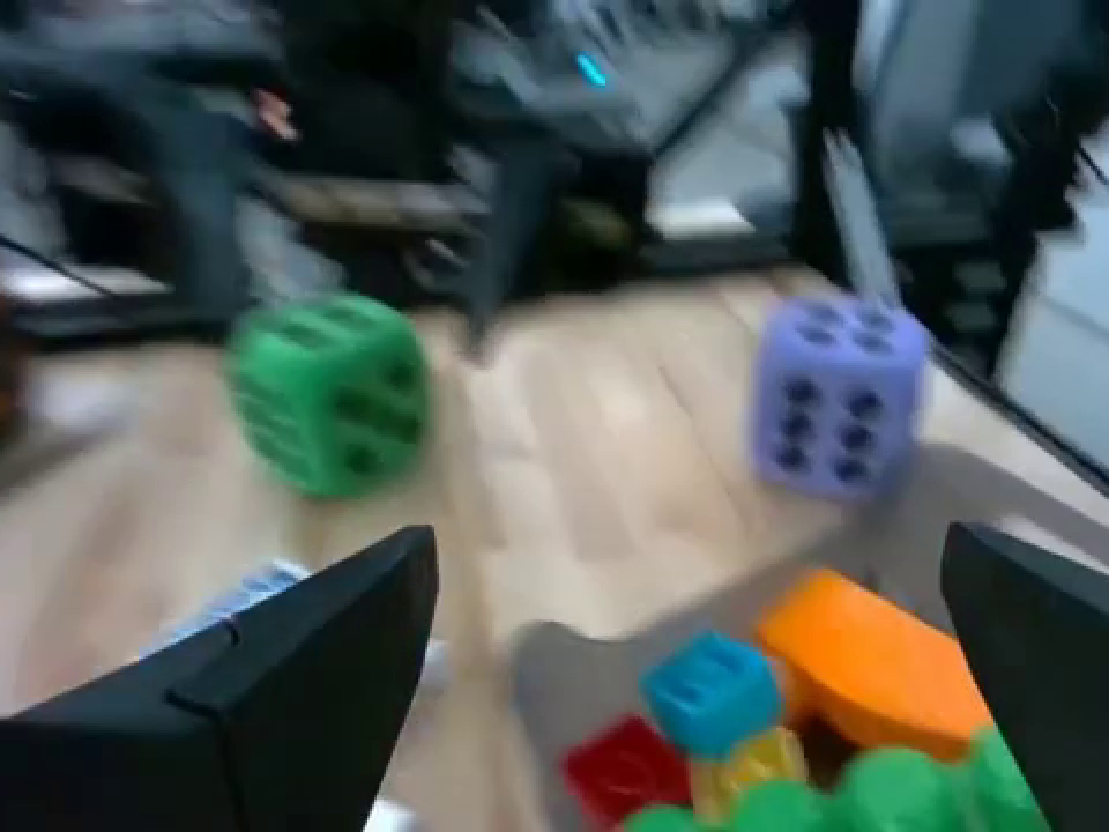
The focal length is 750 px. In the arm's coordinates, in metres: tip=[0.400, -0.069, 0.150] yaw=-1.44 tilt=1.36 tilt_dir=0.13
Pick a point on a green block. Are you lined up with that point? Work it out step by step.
Green block: at (892, 793)
Spot straight below the gripper: below the picture
Gap right in the picture: about 0.056 m
Gap up in the picture: about 0.027 m
Picture right, in the arm's axes = (cos(yaw), sin(yaw)) = (cos(-1.44), sin(-1.44)) = (0.130, -0.991)
Picture up, in the arm's axes = (-sin(yaw), cos(yaw)) = (0.991, 0.130)
Move = gap right * picture right + gap up * picture up = 0.056 * (0.130, -0.991) + 0.027 * (0.991, 0.130) = (0.034, -0.052) m
New position = tip + move = (0.400, -0.069) + (0.034, -0.052) = (0.434, -0.121) m
Distance to move = sqrt(0.034^2 + (-0.052)^2) = 0.062 m
Lined up (within 0.02 m)? 0.062 >= 0.02, so no
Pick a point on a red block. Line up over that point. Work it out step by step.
Red block: at (627, 766)
Spot straight below the gripper: below the picture
Gap right in the picture: about -0.012 m
Gap up in the picture: about 0.065 m
Picture right, in the arm's axes = (cos(yaw), sin(yaw)) = (cos(-1.44), sin(-1.44)) = (0.130, -0.991)
Picture up, in the arm's axes = (-sin(yaw), cos(yaw)) = (0.991, 0.130)
Move = gap right * picture right + gap up * picture up = -0.012 * (0.130, -0.991) + 0.065 * (0.991, 0.130) = (0.063, 0.020) m
New position = tip + move = (0.400, -0.069) + (0.063, 0.020) = (0.463, -0.049) m
Distance to move = sqrt(0.063^2 + 0.020^2) = 0.066 m
Lined up before the move (within 0.02 m)? 0.066 >= 0.02, so no
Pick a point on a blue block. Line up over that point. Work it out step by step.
Blue block: at (715, 696)
Spot straight below the gripper: below the picture
Gap right in the picture: about 0.016 m
Gap up in the picture: about 0.067 m
Picture right, in the arm's axes = (cos(yaw), sin(yaw)) = (cos(-1.44), sin(-1.44)) = (0.130, -0.991)
Picture up, in the arm's axes = (-sin(yaw), cos(yaw)) = (0.991, 0.130)
Move = gap right * picture right + gap up * picture up = 0.016 * (0.130, -0.991) + 0.067 * (0.991, 0.130) = (0.068, -0.007) m
New position = tip + move = (0.400, -0.069) + (0.068, -0.007) = (0.468, -0.076) m
Distance to move = sqrt(0.068^2 + (-0.007)^2) = 0.068 m
Lined up before the move (within 0.02 m)? 0.068 >= 0.02, so no
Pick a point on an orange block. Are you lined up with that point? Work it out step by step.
Orange block: at (879, 666)
Spot straight below the gripper: below the picture
Gap right in the picture: about 0.069 m
Gap up in the picture: about 0.079 m
Picture right, in the arm's axes = (cos(yaw), sin(yaw)) = (cos(-1.44), sin(-1.44)) = (0.130, -0.991)
Picture up, in the arm's axes = (-sin(yaw), cos(yaw)) = (0.991, 0.130)
Move = gap right * picture right + gap up * picture up = 0.069 * (0.130, -0.991) + 0.079 * (0.991, 0.130) = (0.087, -0.058) m
New position = tip + move = (0.400, -0.069) + (0.087, -0.058) = (0.487, -0.127) m
Distance to move = sqrt(0.087^2 + (-0.058)^2) = 0.105 m
Lined up (within 0.02 m)? 0.105 >= 0.02, so no
